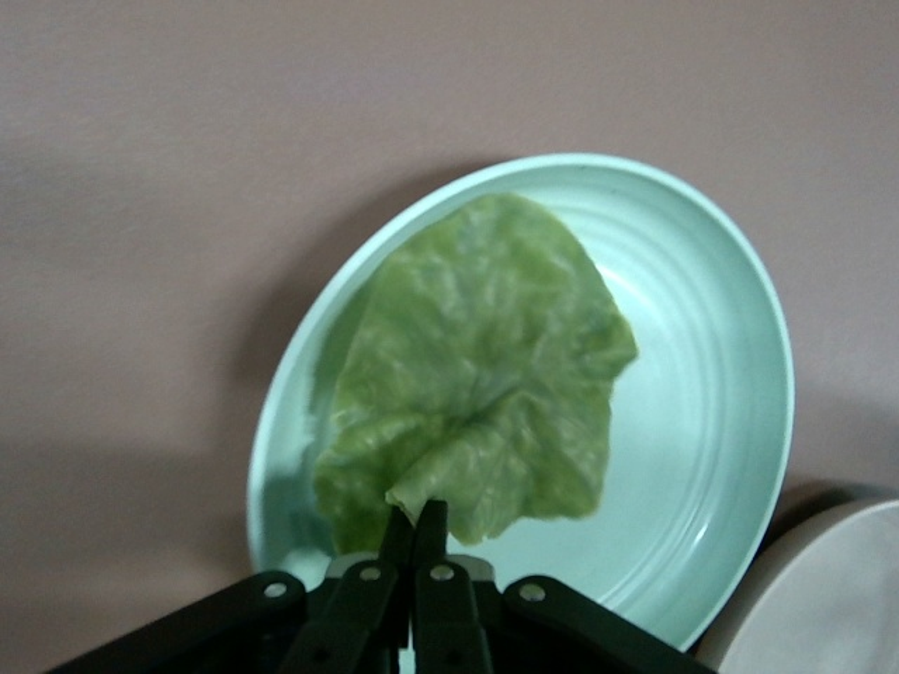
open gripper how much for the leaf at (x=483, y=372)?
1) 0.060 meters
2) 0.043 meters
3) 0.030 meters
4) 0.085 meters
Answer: 4
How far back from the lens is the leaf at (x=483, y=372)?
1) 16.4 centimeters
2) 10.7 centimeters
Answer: 1
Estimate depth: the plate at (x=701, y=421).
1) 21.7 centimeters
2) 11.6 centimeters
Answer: 1
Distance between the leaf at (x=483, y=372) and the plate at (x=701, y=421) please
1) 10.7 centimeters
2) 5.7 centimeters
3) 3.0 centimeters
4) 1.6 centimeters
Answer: 1
